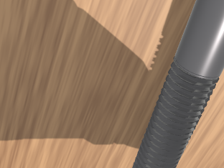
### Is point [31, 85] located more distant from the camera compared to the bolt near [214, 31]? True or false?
True.

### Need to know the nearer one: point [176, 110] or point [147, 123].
Point [176, 110].

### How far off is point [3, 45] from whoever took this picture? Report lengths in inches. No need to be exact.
About 5 in.

